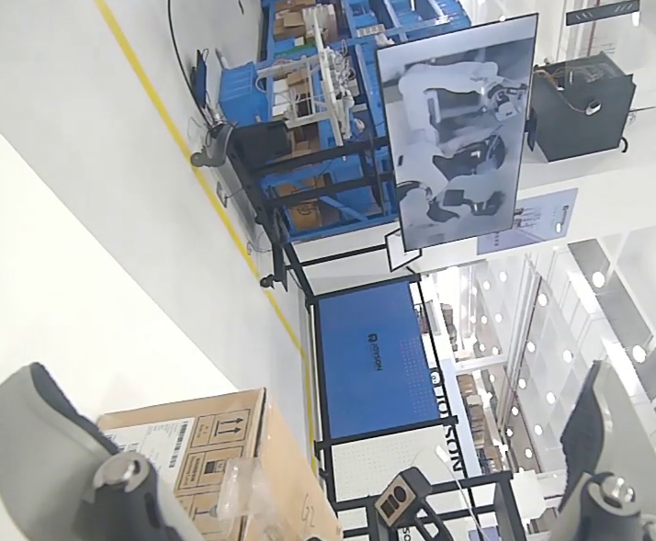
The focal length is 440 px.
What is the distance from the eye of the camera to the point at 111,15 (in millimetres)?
2025

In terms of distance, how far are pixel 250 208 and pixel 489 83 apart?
172.9 centimetres

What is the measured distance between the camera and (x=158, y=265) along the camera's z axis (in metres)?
1.875

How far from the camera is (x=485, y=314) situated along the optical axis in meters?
7.199

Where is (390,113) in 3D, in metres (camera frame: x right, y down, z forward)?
(0.352, -0.875, 2.617)

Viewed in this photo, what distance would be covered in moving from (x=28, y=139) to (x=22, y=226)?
116.7 cm

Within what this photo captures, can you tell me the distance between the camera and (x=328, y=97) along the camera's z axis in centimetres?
287.3

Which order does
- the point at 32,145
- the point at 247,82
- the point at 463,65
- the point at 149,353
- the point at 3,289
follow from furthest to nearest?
the point at 247,82 > the point at 463,65 > the point at 32,145 > the point at 149,353 > the point at 3,289

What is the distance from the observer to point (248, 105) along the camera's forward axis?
3.204 metres

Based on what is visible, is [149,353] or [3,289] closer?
[3,289]

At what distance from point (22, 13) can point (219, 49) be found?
2.247 metres

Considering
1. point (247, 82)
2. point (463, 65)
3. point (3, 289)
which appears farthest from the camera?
point (247, 82)

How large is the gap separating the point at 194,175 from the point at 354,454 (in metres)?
2.298

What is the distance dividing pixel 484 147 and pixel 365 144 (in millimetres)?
749

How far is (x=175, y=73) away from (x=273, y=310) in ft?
5.102

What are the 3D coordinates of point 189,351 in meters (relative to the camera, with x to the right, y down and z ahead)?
(-0.192, 0.112, 0.621)

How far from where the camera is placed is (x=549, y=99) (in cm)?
352.6

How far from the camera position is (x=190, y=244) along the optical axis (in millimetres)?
2209

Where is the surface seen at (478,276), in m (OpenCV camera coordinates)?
(2.478, 0.087, 7.177)

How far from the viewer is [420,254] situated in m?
3.620

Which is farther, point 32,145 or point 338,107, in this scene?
point 338,107

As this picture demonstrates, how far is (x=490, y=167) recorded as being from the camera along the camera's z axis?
293.2cm

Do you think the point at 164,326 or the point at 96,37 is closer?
the point at 164,326
